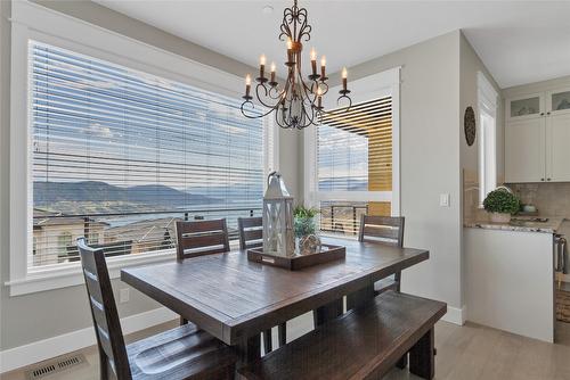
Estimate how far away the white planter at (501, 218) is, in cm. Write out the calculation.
Edge pixels: (489, 217), (511, 218)
Physical size: about 20.6 cm
Apparent size = sqrt((511 - 489)^2 + (218 - 217)^2) = 22 px
Focal length: about 310 px
Distance from the camera = focal length * physical size / apparent size = 310 * 20.6 / 22 = 290.3 cm
